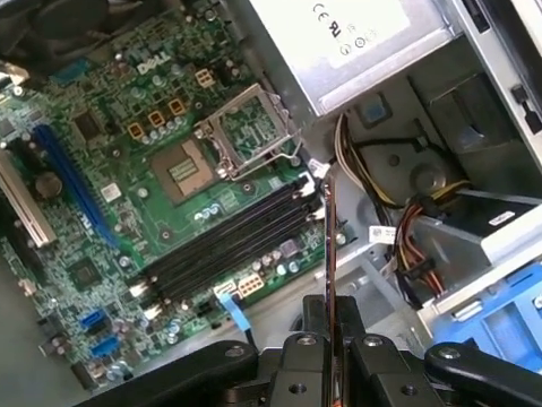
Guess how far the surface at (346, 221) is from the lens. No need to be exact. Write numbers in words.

Thirty-seven centimetres.

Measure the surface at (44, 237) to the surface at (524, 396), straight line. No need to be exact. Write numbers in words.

Thirty-four centimetres.

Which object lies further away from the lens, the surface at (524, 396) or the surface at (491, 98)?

The surface at (491, 98).

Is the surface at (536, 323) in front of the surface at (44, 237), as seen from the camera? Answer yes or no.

Yes.

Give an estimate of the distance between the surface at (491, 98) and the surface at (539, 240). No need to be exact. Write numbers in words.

Seven centimetres.

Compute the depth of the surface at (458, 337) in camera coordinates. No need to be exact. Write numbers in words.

Twenty-one centimetres.

